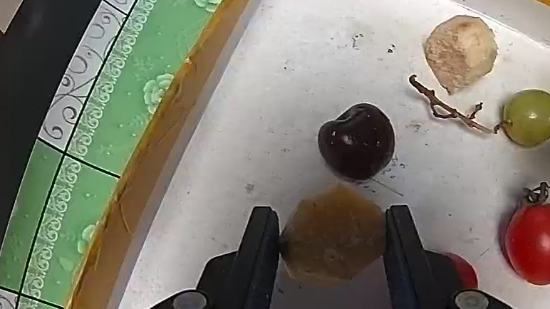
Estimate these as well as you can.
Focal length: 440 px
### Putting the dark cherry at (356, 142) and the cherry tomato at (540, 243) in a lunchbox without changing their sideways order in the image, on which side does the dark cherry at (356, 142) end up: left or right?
Left.

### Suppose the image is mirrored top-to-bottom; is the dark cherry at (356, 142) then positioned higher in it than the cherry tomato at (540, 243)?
No.

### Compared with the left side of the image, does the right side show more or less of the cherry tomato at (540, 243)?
More.

